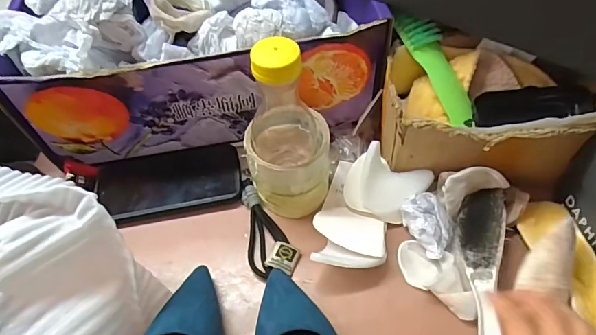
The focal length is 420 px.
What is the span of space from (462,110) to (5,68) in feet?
1.556

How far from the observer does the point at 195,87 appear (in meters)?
0.430

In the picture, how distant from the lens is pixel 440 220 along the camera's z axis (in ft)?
1.359

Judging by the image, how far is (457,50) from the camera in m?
0.460

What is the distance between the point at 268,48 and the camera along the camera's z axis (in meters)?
0.326

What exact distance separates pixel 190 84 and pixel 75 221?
0.571 ft

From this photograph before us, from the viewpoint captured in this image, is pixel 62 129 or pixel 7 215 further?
pixel 62 129

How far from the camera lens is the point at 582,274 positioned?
1.269ft

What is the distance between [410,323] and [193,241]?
9.20 inches

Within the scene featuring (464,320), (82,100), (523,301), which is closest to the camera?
(523,301)

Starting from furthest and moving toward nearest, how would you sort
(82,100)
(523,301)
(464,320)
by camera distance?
(82,100)
(464,320)
(523,301)

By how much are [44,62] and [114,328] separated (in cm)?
25.3

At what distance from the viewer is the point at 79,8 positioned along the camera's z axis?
40.5 cm

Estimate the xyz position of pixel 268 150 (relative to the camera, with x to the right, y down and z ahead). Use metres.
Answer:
(-0.033, -0.019, 0.461)

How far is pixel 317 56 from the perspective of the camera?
1.417ft

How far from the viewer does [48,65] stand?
39.6 cm

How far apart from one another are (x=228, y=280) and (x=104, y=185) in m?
0.202

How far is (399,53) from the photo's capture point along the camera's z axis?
1.481 ft

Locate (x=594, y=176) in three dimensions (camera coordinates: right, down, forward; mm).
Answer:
(275, 8, 386)

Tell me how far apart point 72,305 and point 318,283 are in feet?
0.704

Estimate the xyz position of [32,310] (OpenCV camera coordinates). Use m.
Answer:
(-0.207, 0.112, 0.325)

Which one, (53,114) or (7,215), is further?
(53,114)

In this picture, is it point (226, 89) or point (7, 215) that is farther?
point (226, 89)
